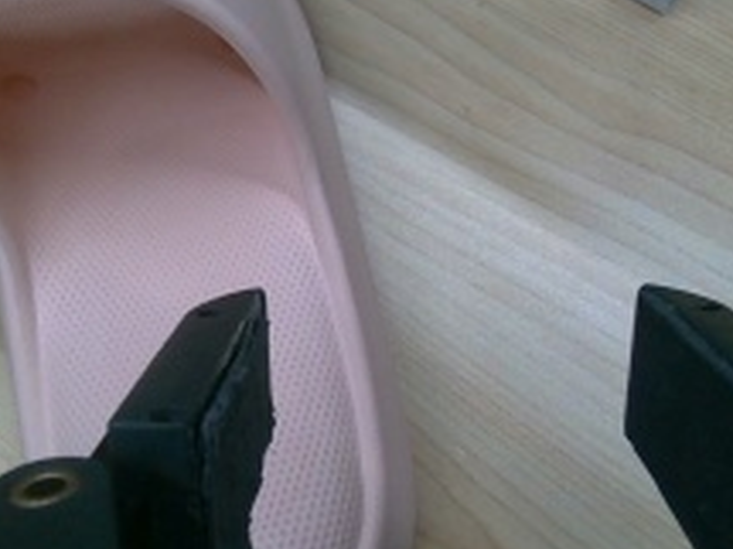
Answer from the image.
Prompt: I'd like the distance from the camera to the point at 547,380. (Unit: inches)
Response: ~7.8 in

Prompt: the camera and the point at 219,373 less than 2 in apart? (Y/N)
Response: N

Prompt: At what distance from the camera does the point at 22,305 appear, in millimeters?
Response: ~180 mm

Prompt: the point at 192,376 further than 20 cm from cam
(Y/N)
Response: N

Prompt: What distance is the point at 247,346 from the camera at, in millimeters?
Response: ~89 mm

